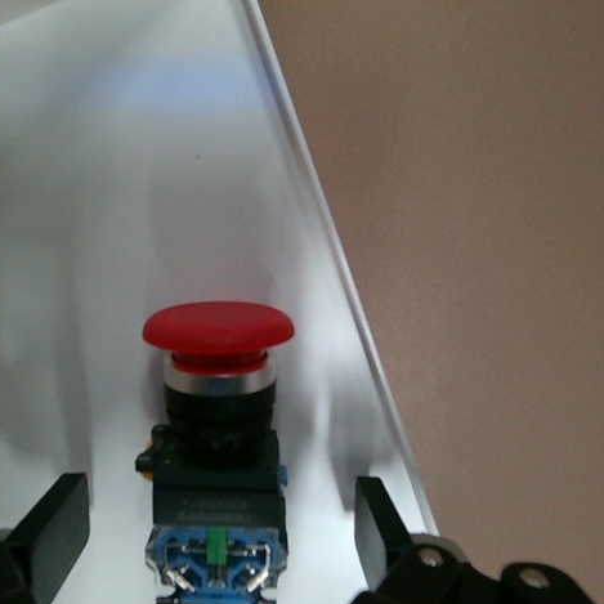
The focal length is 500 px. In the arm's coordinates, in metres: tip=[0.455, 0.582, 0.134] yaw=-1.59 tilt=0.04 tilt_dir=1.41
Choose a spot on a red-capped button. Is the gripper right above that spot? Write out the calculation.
Red-capped button: at (214, 335)
Going straight down, the gripper lands at: (226, 492)
Offset right in the picture: about 0.001 m
Offset up in the picture: about 0.057 m
Picture right, in the arm's axes = (cos(yaw), sin(yaw)) = (cos(-1.59), sin(-1.59)) = (-0.019, -1.000)
Picture up, in the arm's axes = (-sin(yaw), cos(yaw)) = (1.000, -0.019)
Move = offset right * picture right + offset up * picture up = 0.001 * (-0.019, -1.000) + 0.057 * (1.000, -0.019) = (0.057, -0.002) m
Goal = tip + move = (0.455, 0.582) + (0.057, -0.002) = (0.512, 0.580) m
Length of the move = sqrt(0.057^2 + (-0.002)^2) = 0.057 m
Lined up (within 0.02 m)? 0.057 >= 0.02, so no
